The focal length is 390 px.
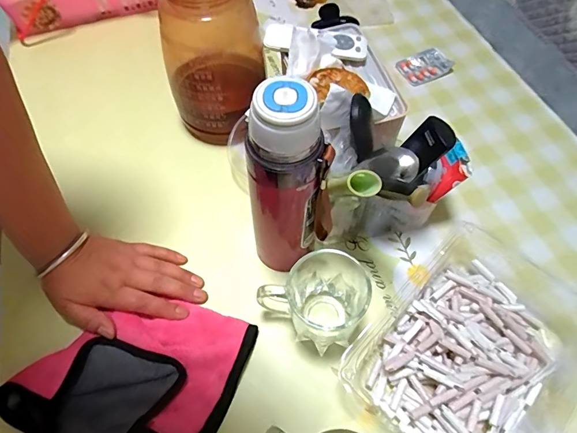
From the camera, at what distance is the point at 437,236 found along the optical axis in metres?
0.47

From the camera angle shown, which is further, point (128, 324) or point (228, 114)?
point (228, 114)

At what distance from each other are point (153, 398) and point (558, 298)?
41.9 cm

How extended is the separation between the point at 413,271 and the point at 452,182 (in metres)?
0.11

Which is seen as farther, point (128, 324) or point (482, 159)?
point (482, 159)

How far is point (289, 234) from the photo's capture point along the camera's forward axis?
42.9 centimetres

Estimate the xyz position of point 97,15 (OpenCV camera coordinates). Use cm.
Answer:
(-33.1, -34.8, 67.6)

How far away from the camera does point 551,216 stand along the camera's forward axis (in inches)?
18.89

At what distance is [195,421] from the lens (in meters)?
0.36

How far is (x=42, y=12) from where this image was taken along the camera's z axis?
25.25 inches

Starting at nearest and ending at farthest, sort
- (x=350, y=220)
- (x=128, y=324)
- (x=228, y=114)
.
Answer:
1. (x=128, y=324)
2. (x=350, y=220)
3. (x=228, y=114)

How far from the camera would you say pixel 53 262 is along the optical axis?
40.8cm

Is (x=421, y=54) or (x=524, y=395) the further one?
(x=421, y=54)

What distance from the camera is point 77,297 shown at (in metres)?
0.39

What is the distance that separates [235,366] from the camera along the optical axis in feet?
1.25

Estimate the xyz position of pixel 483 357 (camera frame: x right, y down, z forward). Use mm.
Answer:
(187, 136, 376)

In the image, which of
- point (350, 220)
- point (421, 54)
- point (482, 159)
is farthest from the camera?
point (421, 54)

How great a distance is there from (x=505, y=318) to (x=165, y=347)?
343mm

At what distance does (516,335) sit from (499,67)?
428mm

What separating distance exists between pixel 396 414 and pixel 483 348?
10.7 cm

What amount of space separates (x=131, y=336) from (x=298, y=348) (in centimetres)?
16.8

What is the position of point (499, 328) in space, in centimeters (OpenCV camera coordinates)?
(21.3, 11.3, 39.5)

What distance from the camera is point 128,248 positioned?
43.4cm
